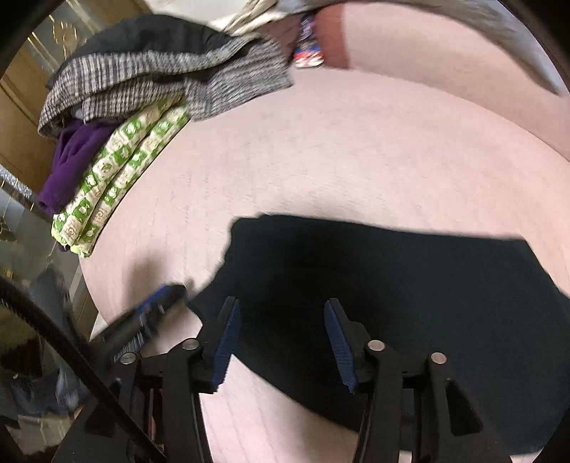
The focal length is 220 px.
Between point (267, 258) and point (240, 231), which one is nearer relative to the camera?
point (267, 258)

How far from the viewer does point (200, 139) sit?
0.35 meters

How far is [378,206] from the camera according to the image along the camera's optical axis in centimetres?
19.9

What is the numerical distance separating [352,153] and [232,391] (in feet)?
0.93

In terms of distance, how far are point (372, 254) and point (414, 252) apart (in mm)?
39

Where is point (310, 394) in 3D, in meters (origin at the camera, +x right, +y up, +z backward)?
(0.023, -0.117, -0.143)

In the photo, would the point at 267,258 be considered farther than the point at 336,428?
Yes

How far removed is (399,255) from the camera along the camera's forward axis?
16.7 centimetres

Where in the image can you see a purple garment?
(71, 156)

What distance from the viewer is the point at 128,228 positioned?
30.4 cm

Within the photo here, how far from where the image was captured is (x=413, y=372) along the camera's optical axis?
0.06 m

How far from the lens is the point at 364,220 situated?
197 mm

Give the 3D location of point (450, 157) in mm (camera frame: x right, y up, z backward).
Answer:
(207, 108, -193)

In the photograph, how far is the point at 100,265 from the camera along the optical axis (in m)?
0.30

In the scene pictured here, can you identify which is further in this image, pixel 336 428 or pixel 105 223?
pixel 105 223

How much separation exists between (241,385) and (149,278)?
173 millimetres

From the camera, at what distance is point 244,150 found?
0.971 ft

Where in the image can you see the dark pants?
(410, 285)

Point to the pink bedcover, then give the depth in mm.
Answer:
[321, 149], 253 mm

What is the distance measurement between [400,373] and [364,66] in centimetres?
57.1
